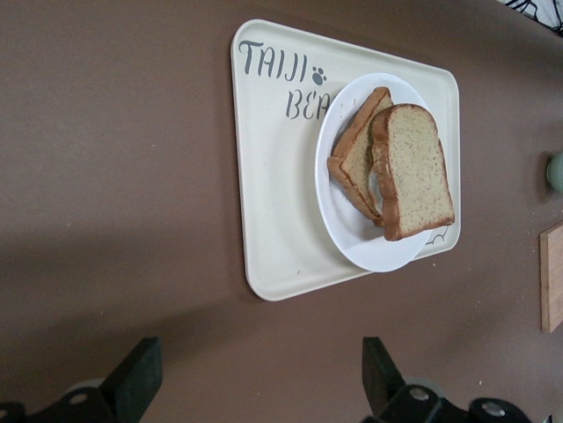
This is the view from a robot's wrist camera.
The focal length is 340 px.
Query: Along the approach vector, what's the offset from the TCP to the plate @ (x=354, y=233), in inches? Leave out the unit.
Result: 9.5
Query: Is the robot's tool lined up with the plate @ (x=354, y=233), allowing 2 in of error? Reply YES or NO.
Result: NO
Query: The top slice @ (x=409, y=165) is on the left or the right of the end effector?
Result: right
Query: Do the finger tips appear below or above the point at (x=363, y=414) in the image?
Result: above
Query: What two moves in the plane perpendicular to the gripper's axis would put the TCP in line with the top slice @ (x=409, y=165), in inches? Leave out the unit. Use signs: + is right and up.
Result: 5.6, 3.8
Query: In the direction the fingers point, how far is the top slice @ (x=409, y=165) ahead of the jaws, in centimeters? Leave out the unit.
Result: 20.2
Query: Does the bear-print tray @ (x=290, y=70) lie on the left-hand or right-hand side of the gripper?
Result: right
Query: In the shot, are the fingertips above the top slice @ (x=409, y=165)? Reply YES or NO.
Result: NO
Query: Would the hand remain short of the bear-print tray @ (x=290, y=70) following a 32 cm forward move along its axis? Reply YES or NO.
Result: NO
